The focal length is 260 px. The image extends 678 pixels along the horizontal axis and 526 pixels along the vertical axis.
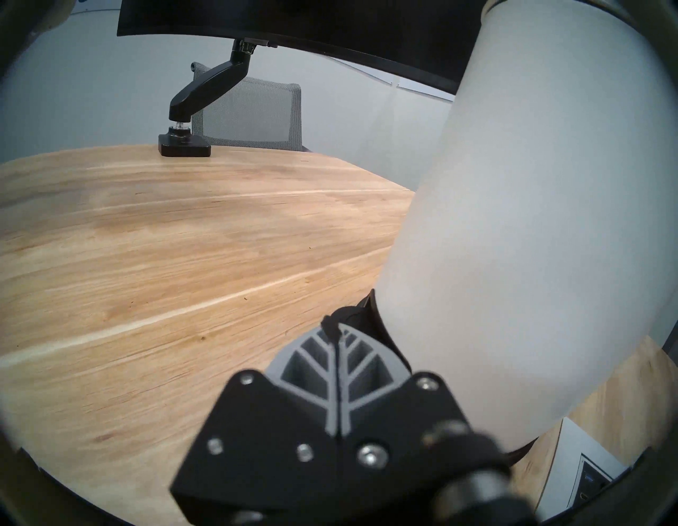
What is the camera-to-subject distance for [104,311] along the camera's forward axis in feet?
0.529

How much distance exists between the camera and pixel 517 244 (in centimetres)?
9.2

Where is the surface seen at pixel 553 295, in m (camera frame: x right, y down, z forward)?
(0.083, 0.014, 0.087)

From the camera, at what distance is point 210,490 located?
0.135 feet

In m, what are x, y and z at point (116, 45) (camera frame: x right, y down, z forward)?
(-1.181, -1.144, 0.996)

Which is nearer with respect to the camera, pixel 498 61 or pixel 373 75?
pixel 498 61

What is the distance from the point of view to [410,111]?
6.764ft

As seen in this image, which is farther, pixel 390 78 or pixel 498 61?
pixel 390 78

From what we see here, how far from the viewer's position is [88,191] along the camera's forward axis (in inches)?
11.17

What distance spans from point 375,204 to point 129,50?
163.2cm

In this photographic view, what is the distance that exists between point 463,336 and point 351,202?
40.7cm

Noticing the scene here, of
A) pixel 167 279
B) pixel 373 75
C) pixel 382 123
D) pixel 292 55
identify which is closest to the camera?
pixel 167 279

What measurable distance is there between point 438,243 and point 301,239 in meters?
0.222

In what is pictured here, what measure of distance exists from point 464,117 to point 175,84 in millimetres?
1769

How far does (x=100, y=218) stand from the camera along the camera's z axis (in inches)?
9.76

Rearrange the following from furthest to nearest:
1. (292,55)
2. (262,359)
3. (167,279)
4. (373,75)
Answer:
(373,75)
(292,55)
(167,279)
(262,359)

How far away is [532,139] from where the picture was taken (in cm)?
8.2

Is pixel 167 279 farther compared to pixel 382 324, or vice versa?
pixel 167 279

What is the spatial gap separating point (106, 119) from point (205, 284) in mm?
1718

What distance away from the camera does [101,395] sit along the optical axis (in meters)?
0.117

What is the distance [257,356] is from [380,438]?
13.7 cm

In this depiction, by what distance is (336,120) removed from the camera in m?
2.052

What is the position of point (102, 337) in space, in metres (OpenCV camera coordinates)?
(-0.155, 0.054, 0.145)
